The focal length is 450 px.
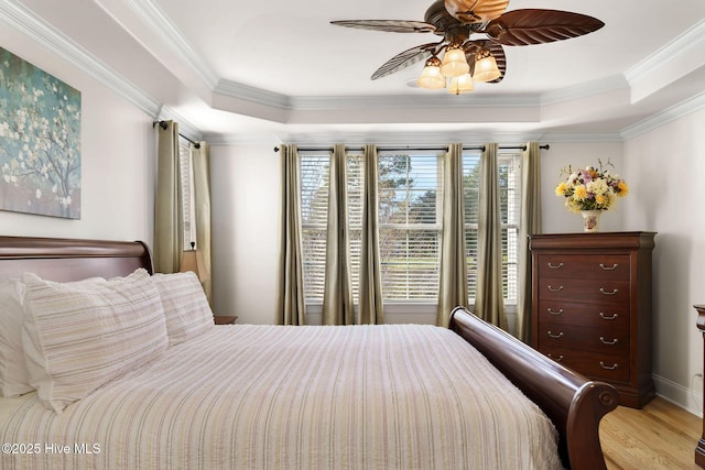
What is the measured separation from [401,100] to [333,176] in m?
0.98

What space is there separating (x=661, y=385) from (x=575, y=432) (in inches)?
121

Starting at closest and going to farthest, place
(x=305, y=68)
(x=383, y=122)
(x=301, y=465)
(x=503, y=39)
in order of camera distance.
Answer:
1. (x=301, y=465)
2. (x=503, y=39)
3. (x=305, y=68)
4. (x=383, y=122)

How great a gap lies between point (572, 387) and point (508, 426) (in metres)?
0.23

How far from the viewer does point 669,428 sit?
3.06 m

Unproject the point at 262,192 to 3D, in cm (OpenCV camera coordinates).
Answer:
(-91, -44, 460)

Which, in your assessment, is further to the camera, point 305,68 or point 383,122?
point 383,122

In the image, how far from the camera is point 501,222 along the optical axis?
4586mm

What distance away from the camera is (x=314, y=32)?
112 inches

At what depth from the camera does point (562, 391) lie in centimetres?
145

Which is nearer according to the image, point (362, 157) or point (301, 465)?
point (301, 465)

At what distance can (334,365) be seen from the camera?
194 centimetres

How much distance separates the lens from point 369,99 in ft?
13.4

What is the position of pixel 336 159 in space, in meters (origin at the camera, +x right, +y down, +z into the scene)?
(-0.16, -0.76, 4.50)

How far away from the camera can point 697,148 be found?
3.38 metres

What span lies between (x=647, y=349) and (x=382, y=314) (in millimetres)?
2243

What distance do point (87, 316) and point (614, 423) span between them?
131 inches

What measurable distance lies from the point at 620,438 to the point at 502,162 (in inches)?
106

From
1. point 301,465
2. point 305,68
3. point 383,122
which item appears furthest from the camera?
point 383,122

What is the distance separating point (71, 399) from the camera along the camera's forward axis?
1.53m

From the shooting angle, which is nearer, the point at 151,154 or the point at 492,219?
the point at 151,154

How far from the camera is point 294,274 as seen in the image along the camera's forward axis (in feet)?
14.5

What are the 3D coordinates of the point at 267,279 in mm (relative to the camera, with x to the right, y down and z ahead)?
(-869, 448, 4594)
